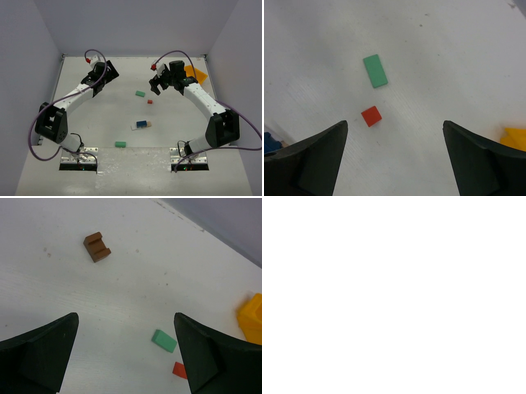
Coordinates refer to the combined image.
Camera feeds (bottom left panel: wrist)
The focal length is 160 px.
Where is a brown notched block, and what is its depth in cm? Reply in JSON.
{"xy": [97, 247], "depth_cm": 29.3}
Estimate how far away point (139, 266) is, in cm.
36.4
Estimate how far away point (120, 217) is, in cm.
35.0
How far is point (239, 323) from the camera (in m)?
0.51
